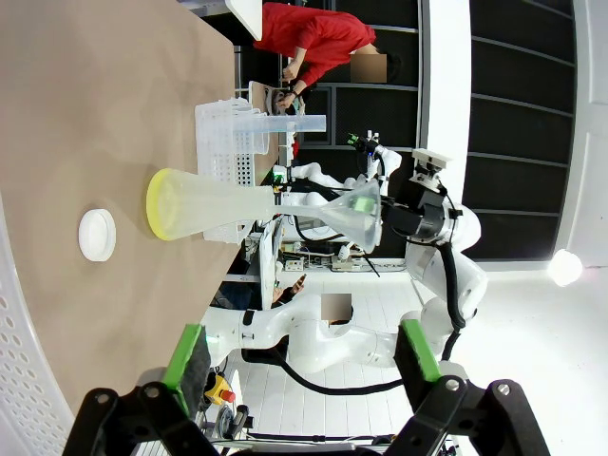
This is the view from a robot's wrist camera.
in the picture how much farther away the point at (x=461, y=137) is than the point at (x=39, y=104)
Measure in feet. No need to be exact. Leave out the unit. 13
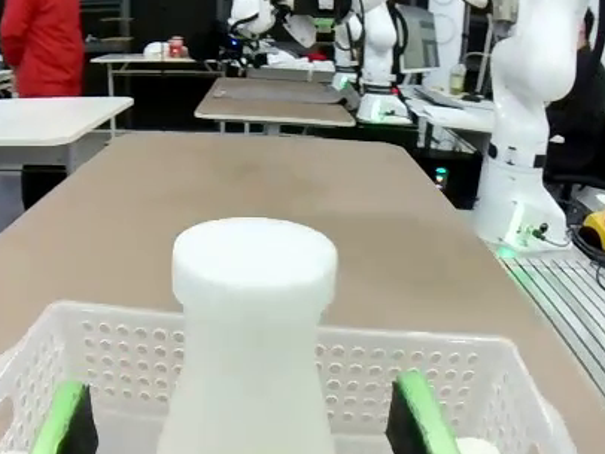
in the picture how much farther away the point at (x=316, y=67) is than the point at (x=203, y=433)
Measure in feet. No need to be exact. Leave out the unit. 13
